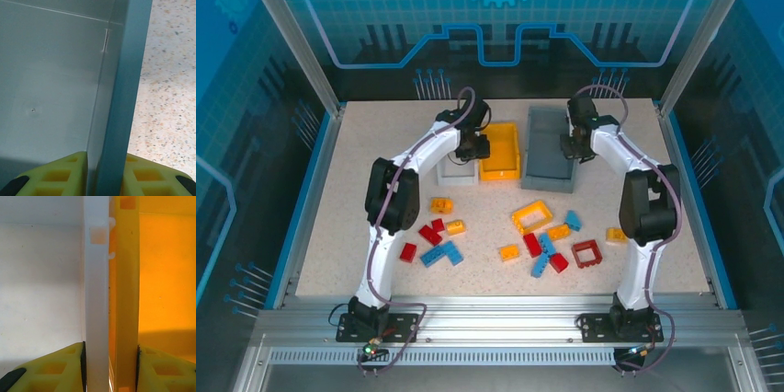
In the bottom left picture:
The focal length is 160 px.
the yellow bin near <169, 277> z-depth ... 14.9 cm.
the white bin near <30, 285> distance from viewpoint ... 13.6 cm.
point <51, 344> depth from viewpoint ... 14.7 cm.
